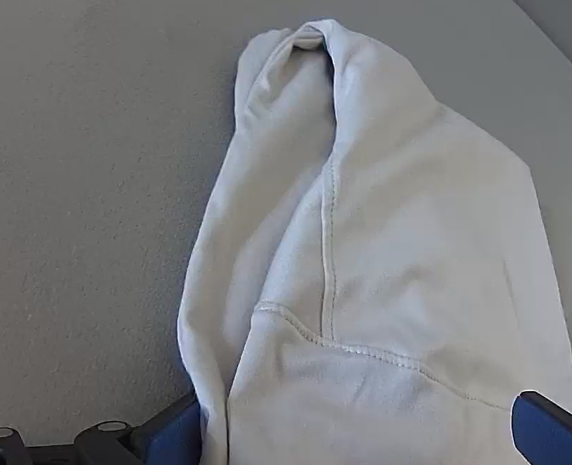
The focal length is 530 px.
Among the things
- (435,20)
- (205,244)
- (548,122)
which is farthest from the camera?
(548,122)

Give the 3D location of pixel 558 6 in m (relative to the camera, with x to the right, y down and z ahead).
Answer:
(0.289, -0.259, 0.483)

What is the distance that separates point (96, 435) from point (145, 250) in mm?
50

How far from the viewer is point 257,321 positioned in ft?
0.431

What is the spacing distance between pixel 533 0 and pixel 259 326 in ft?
1.716

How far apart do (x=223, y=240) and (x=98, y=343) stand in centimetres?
4.4

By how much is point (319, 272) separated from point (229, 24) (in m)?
0.104

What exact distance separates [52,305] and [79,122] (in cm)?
5.1

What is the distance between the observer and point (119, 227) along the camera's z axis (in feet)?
0.413

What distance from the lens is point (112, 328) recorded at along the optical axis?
114 mm

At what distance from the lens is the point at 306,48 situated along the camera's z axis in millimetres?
187

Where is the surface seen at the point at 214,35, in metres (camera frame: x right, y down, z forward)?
(-0.027, -0.071, 0.179)

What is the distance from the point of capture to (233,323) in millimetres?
132

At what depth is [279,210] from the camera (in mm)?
154

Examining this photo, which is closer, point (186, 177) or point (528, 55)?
point (186, 177)

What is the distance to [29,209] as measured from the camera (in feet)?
0.370

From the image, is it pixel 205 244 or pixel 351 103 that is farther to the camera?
pixel 351 103

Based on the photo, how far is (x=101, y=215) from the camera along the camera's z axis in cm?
12.4

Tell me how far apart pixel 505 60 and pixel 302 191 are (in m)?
0.267

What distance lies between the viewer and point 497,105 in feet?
1.006

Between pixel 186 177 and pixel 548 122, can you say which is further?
pixel 548 122

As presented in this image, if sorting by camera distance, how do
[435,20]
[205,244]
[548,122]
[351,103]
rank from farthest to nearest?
[548,122]
[435,20]
[351,103]
[205,244]

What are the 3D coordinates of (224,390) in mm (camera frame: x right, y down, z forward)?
(-16, 38, 124)
